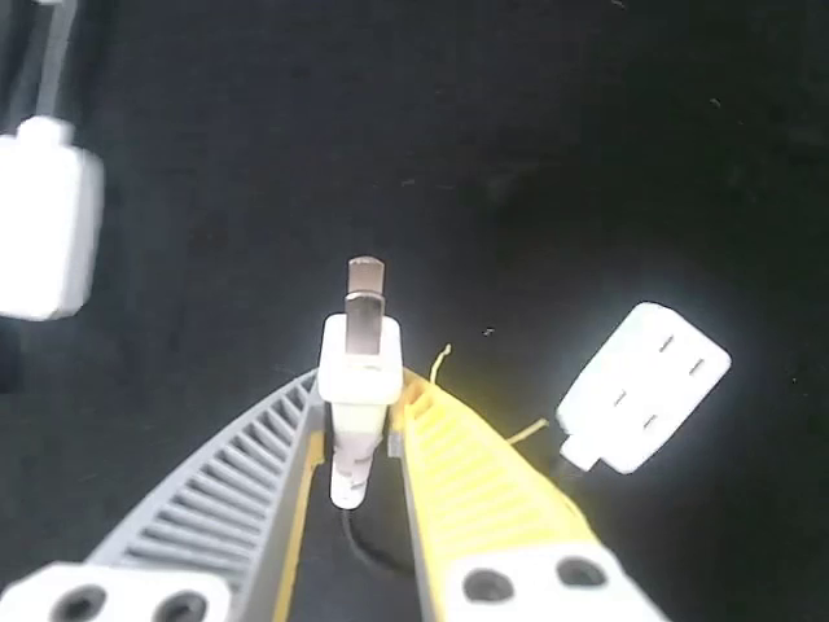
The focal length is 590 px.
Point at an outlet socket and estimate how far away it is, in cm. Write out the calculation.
Position in the image: (645, 386)
Edge pixels: (575, 466), (692, 325)
Size in pixels = sqrt((692 - 575)^2 + (466 - 325)^2) = 183 px
Real size ≈ 5.9 cm
Depth = focal length * real size / size in pixels = 590 * 5.9 / 183 = 19.0 cm
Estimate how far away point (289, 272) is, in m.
0.199
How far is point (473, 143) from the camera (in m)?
0.196
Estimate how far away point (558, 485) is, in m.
0.203
